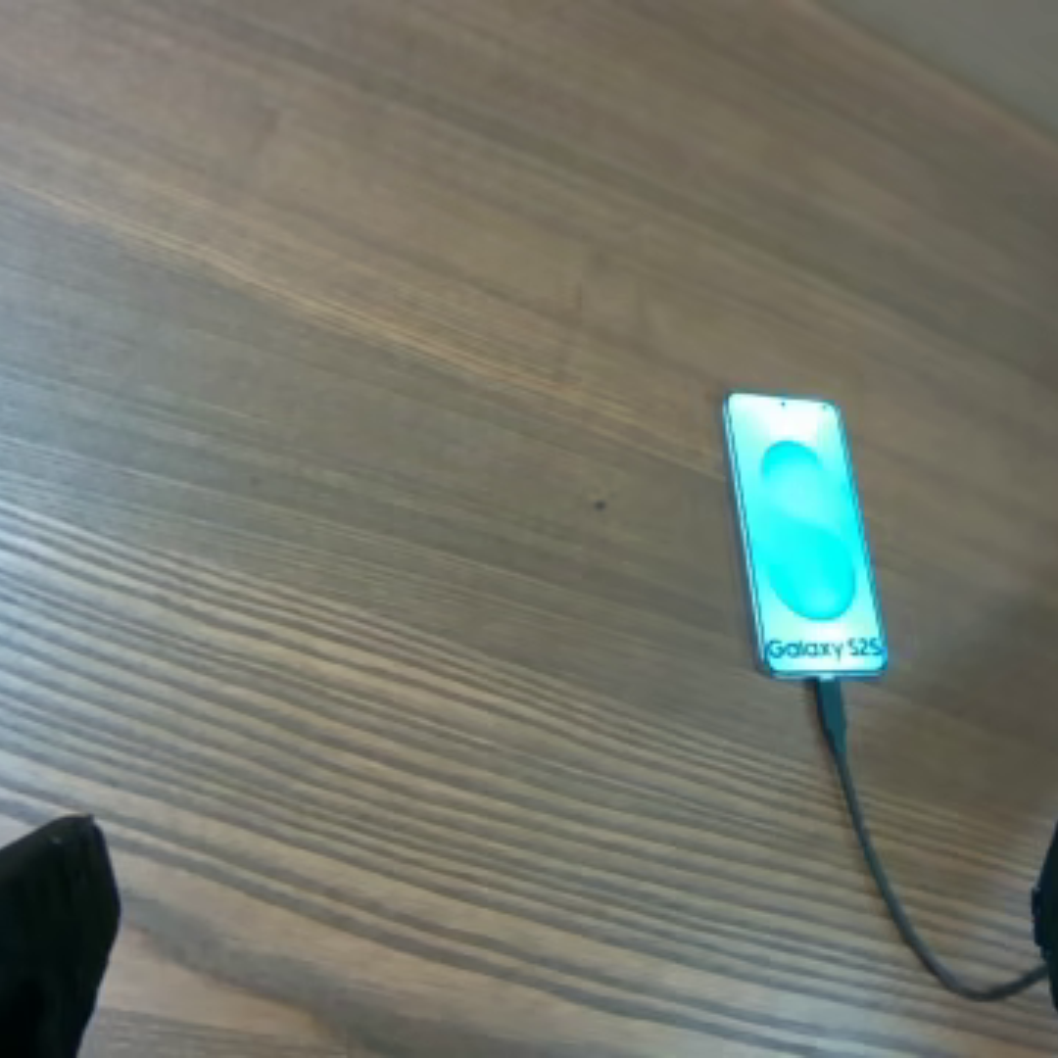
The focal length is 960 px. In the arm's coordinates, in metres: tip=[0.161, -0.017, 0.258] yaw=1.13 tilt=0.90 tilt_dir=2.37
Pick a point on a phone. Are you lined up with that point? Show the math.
Phone: pixel (794, 483)
Spot straight below the gripper: (285, 894)
Gap right in the image ≈ 0.225 m
Gap up in the image ≈ 0.196 m
Image right, in the arm's axes = (cos(yaw), sin(yaw)) = (cos(1.13), sin(1.13)) = (0.427, 0.904)
Image up, in the arm's axes = (-sin(yaw), cos(yaw)) = (-0.904, 0.427)
Move = gap right * image right + gap up * image up = 0.225 * (0.427, 0.904) + 0.196 * (-0.904, 0.427) = (-0.081, 0.287) m
Goal = tip + move = (0.161, -0.017) + (-0.081, 0.287) = (0.080, 0.270) m
Length of the move = sqrt((-0.081)^2 + 0.287^2) = 0.298 m
Lined up (within 0.02 m)? 0.298 >= 0.02, so no
